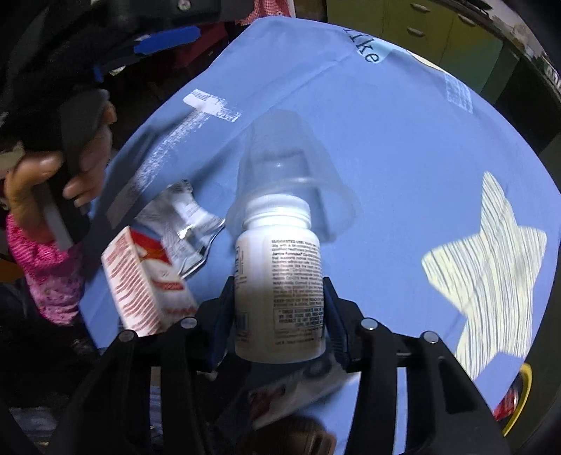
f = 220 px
### the white bottle how wide
Use cm. A rough figure will do. Tell me briefly.
Approximately 4 centimetres.

### Estimate the camera's range to the white bottle. Use cm. A rough figure will do. Tell me briefly.
Its depth is about 9 centimetres.

